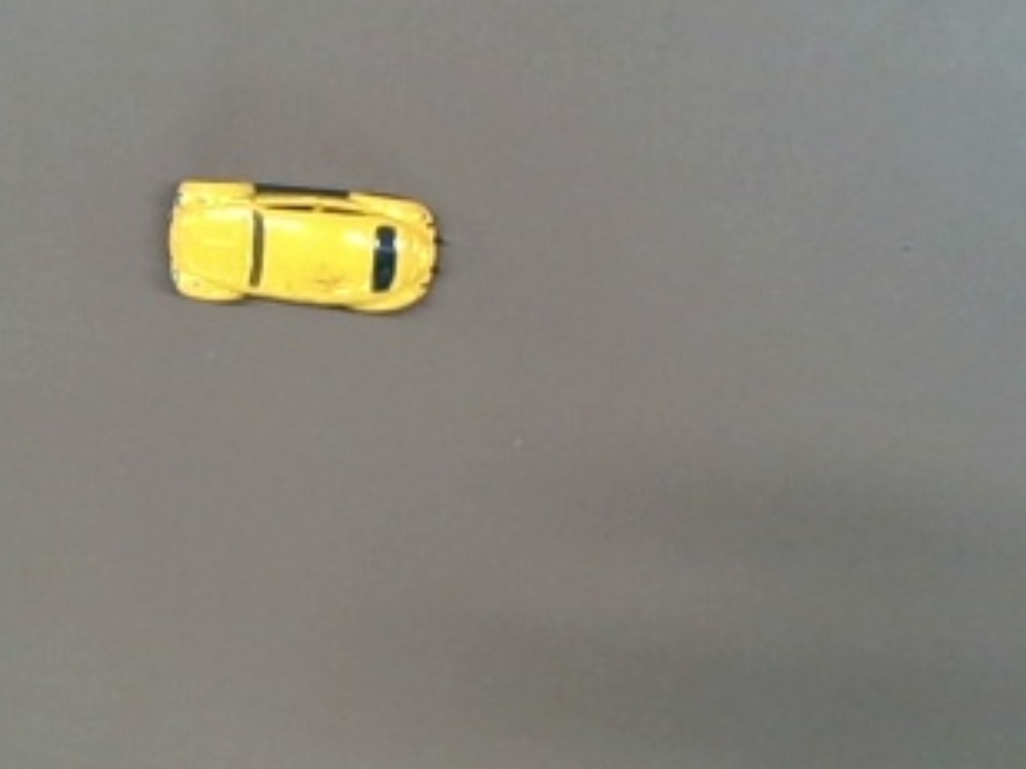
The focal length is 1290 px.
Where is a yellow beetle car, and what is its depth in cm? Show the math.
Location: (281, 241)
Opposite edges: (170, 237), (435, 255)
Span in the image = sqrt((435 - 170)**2 + (255 - 237)**2) = 266 px
Real span ~ 10.6 cm
Depth = focal length * real span / span in the image = 1290 * 10.6 / 266 = 51.4 cm
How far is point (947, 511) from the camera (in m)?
0.54
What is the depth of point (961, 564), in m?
0.55
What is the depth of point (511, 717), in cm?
56.8
